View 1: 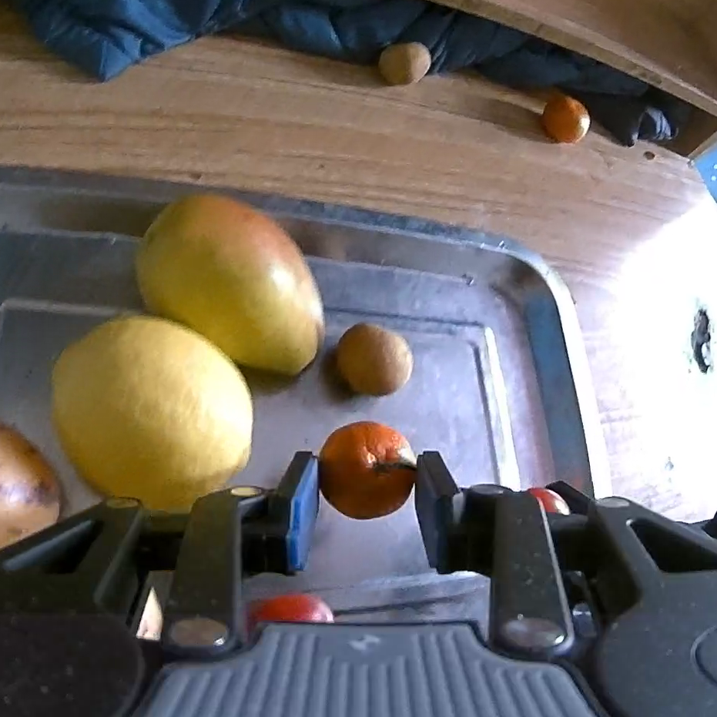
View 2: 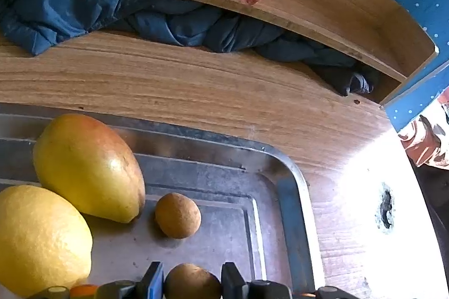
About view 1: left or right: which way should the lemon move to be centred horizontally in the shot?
right

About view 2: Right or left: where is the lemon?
left

